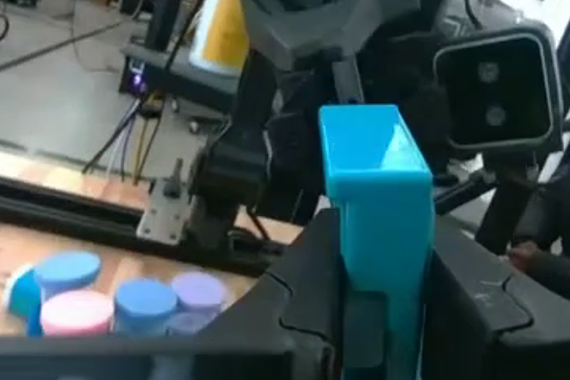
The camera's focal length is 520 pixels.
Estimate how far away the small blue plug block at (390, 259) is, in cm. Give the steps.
Physical span ≈ 1.4 cm
Edges: (343, 263), (428, 257)
Span in the image = √((428 − 343)² + (263 − 257)²) = 85 px
Distance = focal length × physical span / span in the image = 520 × 1.4 / 85 = 8.6 cm
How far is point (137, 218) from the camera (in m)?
0.646
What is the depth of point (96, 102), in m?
3.589
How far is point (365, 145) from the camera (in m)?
0.089
